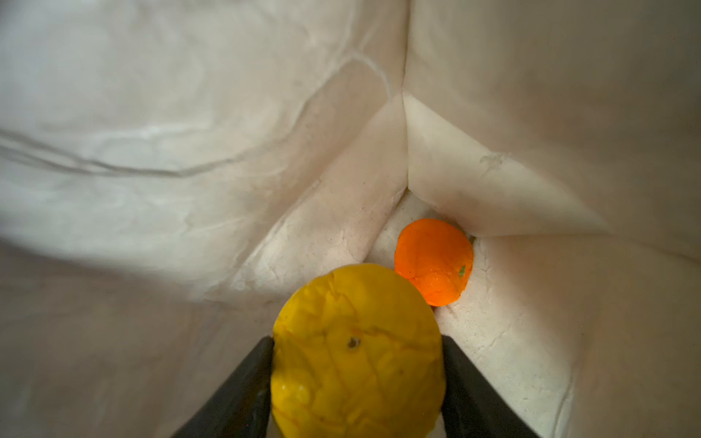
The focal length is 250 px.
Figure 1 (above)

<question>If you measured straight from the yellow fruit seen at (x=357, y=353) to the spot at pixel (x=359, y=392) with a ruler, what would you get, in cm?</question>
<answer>1.0 cm</answer>
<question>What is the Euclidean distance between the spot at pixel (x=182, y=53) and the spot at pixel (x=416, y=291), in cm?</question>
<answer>9.7 cm</answer>
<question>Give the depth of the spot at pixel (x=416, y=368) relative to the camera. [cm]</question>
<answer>7.5 cm</answer>
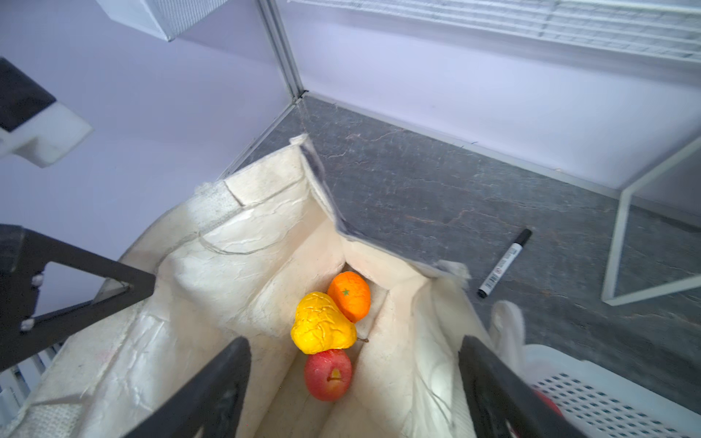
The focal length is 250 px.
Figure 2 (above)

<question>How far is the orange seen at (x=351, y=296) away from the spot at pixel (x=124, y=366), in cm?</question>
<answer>23.5 cm</answer>
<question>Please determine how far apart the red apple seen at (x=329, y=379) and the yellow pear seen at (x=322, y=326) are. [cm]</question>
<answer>6.6 cm</answer>
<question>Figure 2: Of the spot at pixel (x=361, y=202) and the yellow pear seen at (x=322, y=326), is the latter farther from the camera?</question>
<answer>no</answer>
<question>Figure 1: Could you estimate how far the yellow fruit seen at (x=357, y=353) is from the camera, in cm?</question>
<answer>7.6 cm</answer>
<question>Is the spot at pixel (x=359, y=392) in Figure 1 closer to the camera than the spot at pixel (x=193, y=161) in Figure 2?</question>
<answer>yes</answer>
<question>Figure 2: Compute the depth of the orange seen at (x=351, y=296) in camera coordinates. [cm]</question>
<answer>34.8 cm</answer>
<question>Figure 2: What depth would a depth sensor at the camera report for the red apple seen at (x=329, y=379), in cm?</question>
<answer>30.6 cm</answer>
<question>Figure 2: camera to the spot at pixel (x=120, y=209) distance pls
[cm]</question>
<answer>47.0 cm</answer>
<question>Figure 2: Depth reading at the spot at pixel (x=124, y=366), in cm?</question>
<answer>18.4 cm</answer>
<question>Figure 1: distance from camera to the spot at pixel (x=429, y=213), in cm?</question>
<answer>23.8 cm</answer>
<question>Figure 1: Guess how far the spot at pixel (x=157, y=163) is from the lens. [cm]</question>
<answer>7.4 cm</answer>
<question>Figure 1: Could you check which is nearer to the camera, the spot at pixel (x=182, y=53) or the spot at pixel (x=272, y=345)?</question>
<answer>the spot at pixel (x=182, y=53)</answer>
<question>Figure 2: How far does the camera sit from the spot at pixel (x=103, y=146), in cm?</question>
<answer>41.6 cm</answer>
